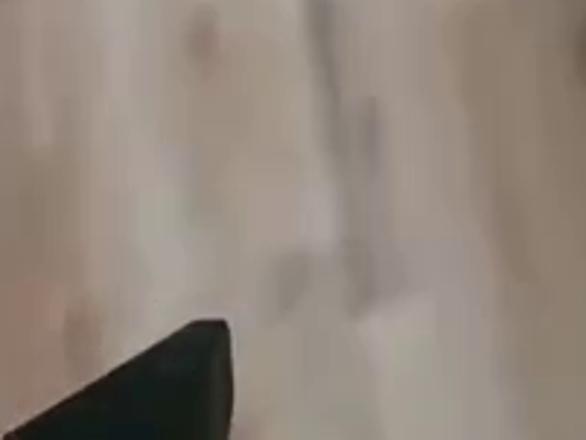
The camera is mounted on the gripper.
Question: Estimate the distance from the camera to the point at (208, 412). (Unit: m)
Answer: About 0.095 metres.

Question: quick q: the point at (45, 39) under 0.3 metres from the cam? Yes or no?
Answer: No.

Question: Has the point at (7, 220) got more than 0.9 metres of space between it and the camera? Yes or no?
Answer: No.

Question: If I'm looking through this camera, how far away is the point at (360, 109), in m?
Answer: About 0.455 metres.

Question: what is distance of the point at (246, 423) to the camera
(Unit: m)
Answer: About 0.435 metres.

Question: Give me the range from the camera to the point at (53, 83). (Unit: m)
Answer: About 0.460 metres.

